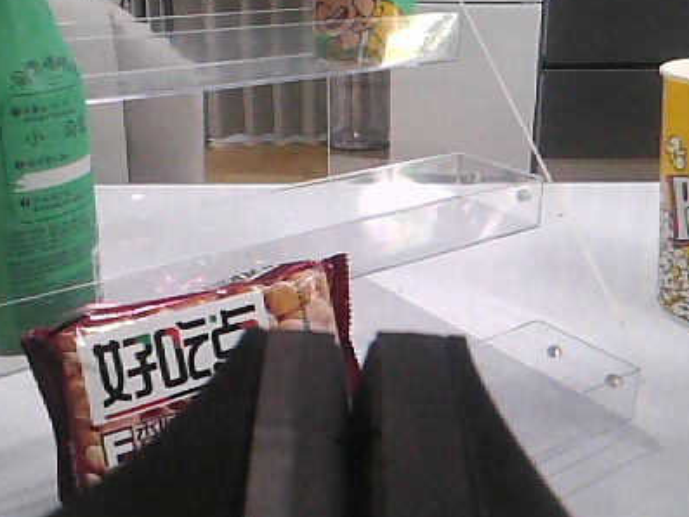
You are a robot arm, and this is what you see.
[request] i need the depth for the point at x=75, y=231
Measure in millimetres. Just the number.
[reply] 363
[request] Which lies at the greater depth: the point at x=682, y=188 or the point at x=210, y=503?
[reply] point at x=682, y=188
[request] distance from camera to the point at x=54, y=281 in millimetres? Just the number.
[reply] 358
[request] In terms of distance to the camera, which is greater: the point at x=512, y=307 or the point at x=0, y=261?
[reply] point at x=512, y=307
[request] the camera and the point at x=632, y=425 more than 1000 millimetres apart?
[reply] no
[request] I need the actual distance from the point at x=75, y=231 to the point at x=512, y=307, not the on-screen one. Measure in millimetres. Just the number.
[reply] 373
